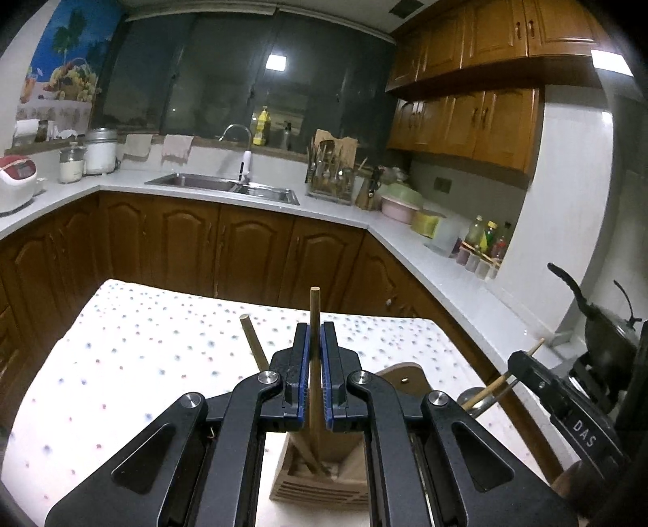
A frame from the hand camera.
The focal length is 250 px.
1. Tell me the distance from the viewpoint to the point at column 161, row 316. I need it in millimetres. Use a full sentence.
Measured from the camera, the point at column 161, row 316 is 374 millimetres away.
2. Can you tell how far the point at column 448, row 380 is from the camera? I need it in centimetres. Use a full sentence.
Relative to the camera, the point at column 448, row 380 sits at a depth of 39.0 centimetres.
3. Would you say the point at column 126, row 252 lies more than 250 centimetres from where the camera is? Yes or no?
no
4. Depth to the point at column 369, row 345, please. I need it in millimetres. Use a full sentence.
The point at column 369, row 345 has a depth from the camera of 455 millimetres.
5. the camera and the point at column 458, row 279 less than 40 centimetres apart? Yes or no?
no
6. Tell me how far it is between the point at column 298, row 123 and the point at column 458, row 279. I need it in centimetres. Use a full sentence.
As the crow flies, the point at column 298, row 123 to the point at column 458, row 279 is 143.6 centimetres.
